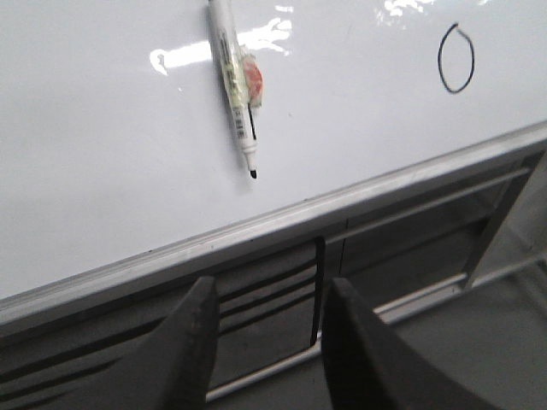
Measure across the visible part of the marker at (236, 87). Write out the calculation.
Real size ≈ 1.5 cm
Edge pixels: (226, 90), (246, 86)
Size in the image = √((246 − 226)² + (90 − 86)²) = 20 px
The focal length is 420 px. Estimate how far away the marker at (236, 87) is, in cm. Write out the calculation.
Distance = focal length × real size / size in the image = 420 × 1.5 / 20 = 31.5 cm
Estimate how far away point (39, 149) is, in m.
0.297
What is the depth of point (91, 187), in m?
0.313
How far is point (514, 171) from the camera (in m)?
0.540
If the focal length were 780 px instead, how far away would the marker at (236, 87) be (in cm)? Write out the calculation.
Distance = focal length × real size / size in the image = 780 × 1.5 / 20 = 58.5 cm
